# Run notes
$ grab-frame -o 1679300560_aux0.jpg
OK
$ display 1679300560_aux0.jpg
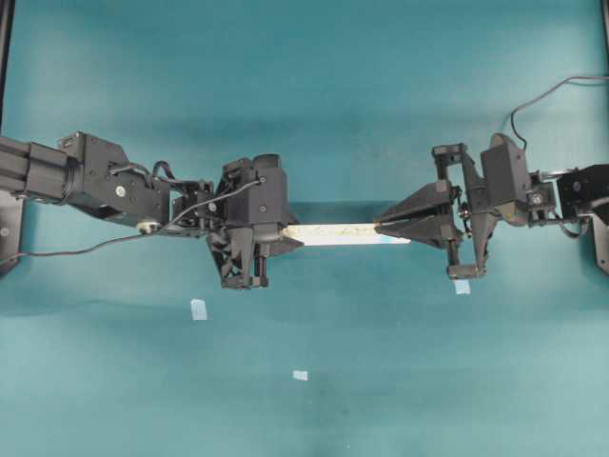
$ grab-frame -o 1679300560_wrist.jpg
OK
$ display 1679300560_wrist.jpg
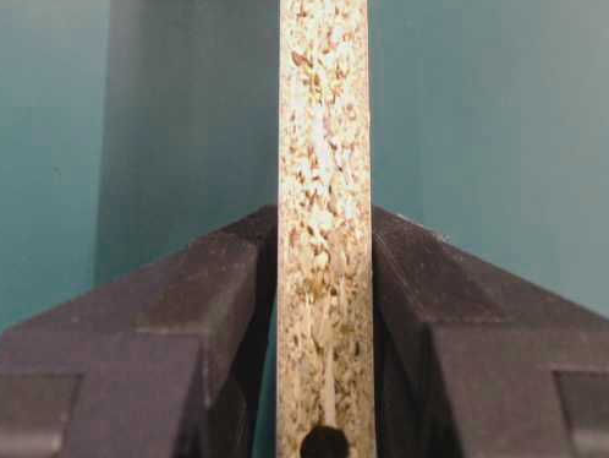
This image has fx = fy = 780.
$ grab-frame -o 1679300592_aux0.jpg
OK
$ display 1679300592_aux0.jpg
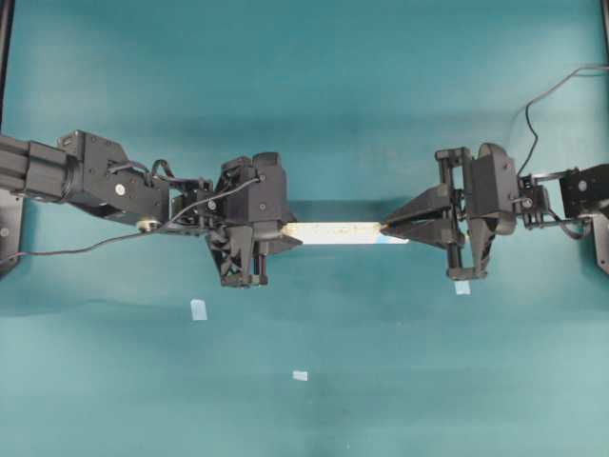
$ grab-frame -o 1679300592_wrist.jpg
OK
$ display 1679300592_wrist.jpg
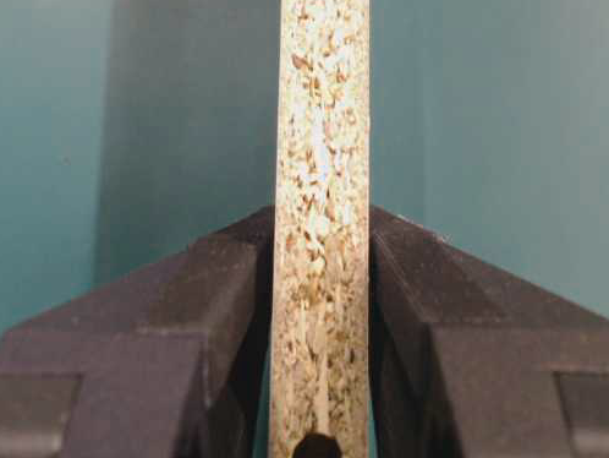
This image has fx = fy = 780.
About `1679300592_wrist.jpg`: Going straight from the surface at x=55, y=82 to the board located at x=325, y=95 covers 7.0 centimeters.
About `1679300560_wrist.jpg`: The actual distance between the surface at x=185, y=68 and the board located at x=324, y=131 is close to 4.9 centimeters.
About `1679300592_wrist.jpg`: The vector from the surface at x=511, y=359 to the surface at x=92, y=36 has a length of 13.6 centimeters.
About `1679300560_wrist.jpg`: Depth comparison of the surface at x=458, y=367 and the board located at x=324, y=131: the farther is the board located at x=324, y=131.
